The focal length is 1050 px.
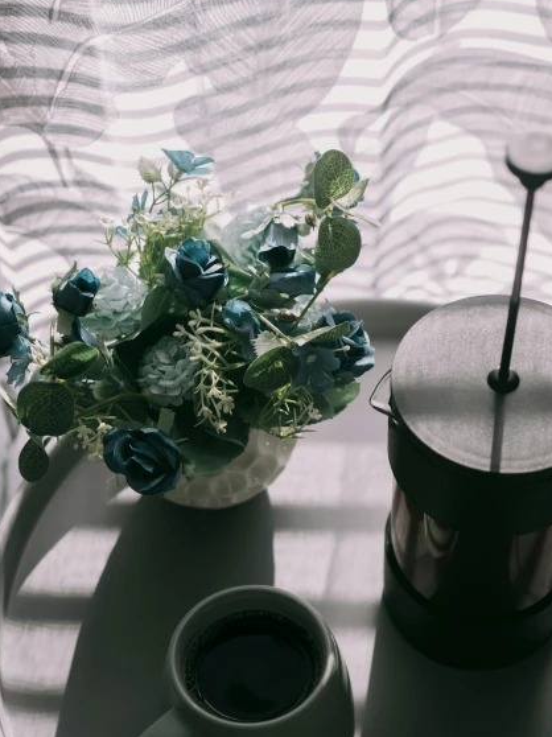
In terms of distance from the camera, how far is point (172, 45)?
0.82 m

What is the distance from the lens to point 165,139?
913 millimetres

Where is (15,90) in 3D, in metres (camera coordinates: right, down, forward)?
(-0.21, -0.22, 0.84)

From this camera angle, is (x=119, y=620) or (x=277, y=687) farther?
(x=119, y=620)

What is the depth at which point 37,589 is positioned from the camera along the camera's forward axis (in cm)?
72

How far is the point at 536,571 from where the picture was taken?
1.94ft

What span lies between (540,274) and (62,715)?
2.13ft

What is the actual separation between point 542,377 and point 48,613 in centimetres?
37

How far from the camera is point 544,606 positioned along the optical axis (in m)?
0.62

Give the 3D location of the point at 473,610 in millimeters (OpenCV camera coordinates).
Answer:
(116, 143, 615)

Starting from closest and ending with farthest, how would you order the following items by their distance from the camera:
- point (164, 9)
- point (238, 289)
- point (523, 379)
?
1. point (523, 379)
2. point (238, 289)
3. point (164, 9)

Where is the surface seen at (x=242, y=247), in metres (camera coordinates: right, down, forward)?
(-0.02, -0.07, 0.64)

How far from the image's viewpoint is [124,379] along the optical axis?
62cm

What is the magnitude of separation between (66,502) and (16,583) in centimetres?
7

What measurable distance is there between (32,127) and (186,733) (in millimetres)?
527

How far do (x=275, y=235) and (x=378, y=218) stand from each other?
0.41 meters

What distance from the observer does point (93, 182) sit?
3.07 feet

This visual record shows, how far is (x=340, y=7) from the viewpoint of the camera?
0.82 meters

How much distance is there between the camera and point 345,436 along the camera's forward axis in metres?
0.80

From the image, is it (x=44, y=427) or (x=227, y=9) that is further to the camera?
(x=227, y=9)

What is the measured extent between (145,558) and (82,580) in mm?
45

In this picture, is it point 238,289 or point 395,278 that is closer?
point 238,289

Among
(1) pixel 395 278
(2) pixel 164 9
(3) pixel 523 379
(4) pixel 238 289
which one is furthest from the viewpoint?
(1) pixel 395 278
